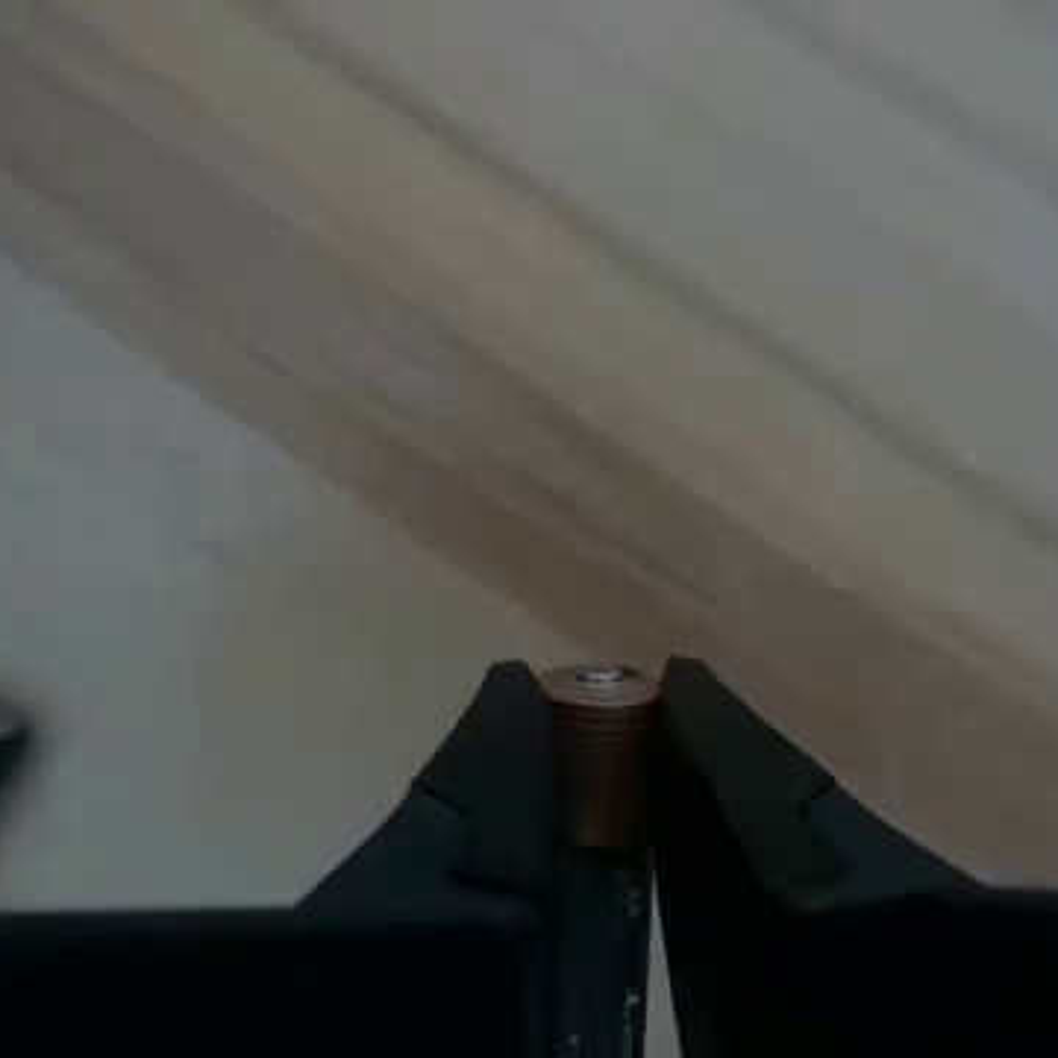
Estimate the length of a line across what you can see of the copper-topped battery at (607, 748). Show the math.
Physical size ≈ 1.8 cm
Opposite edges: (596, 665), (622, 849)
Size in the image = √((622 - 596)² + (849 - 665)²) = 186 px
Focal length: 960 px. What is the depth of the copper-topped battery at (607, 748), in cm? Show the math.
Depth = focal length × physical size / size in the image = 960 × 1.8 / 186 = 9.3 cm
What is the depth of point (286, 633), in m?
0.140
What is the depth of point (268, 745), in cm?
14.0
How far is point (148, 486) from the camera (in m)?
0.139
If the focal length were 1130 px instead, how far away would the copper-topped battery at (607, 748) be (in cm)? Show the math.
Depth = focal length × physical size / size in the image = 1130 × 1.8 / 186 = 10.9 cm
